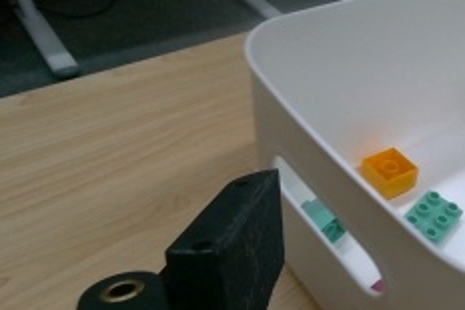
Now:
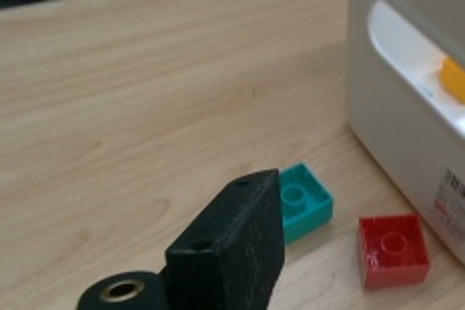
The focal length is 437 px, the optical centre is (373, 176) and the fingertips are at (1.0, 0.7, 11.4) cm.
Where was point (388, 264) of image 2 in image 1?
out of view
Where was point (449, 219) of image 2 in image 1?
out of view
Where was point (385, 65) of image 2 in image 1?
[292, 208]
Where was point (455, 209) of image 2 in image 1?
out of view
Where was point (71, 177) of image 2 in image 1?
out of view
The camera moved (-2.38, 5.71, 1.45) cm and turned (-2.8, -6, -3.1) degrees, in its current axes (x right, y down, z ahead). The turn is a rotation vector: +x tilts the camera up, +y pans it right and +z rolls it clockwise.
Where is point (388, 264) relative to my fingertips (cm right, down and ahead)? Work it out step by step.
Match in image 1: out of view, so can't triangulate
Depth ~ 22.1 cm
Right of the camera = (x - centre x) * depth / focal length = (388 - 373) * 22.1 / 437 = 0.8 cm
Down from the camera = (y - centre y) * depth / focal length = (264 - 176) * 22.1 / 437 = 4.5 cm
Offset = (right, down, depth) - fingertips = (0.8, 4.5, 22.1) - (1.0, 0.7, 11.4) = (-0.2, 3.8, 10.7) cm
Would closing now pinch that exact spot? no
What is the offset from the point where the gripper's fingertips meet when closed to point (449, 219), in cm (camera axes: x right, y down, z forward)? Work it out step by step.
Match in image 1: out of view, so can't triangulate
Depth ~ 21.6 cm
Right of the camera = (x - centre x) * depth / focal length = (449 - 373) * 21.6 / 437 = 3.8 cm
Down from the camera = (y - centre y) * depth / focal length = (219 - 176) * 21.6 / 437 = 2.1 cm
Offset = (right, down, depth) - fingertips = (3.8, 2.1, 21.6) - (1.0, 0.7, 11.4) = (2.8, 1.4, 10.2) cm
Would closing now pinch that exact spot? no
